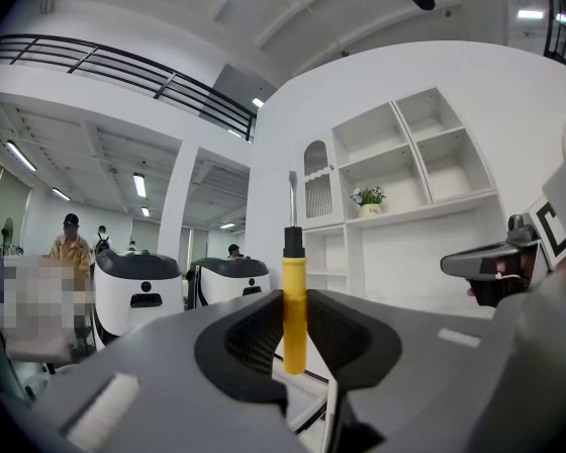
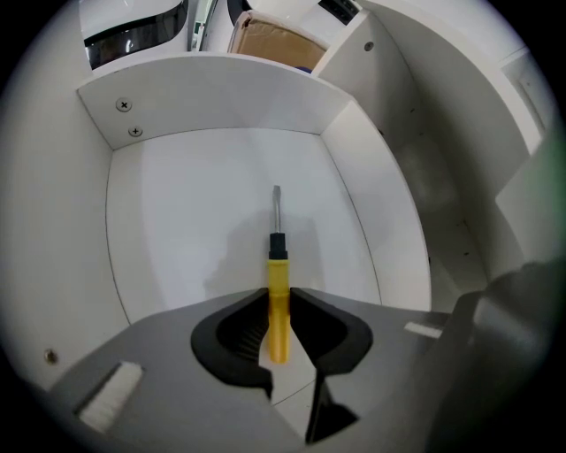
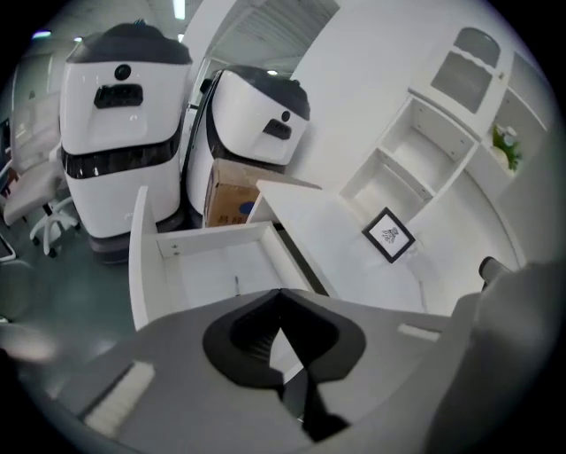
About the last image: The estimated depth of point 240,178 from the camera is 1.4 feet.
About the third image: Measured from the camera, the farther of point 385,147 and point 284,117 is point 284,117.
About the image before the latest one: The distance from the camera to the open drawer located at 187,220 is 0.3 feet.
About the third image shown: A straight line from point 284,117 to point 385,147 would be 1.5 feet long.
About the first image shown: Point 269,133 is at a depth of 6.5 feet.
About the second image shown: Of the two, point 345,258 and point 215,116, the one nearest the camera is point 215,116.
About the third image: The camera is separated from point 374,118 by 1.7 feet.
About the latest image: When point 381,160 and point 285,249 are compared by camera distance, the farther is point 381,160.
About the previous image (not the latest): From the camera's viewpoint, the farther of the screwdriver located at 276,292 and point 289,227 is point 289,227.
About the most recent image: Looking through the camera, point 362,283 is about 0.7 feet away.
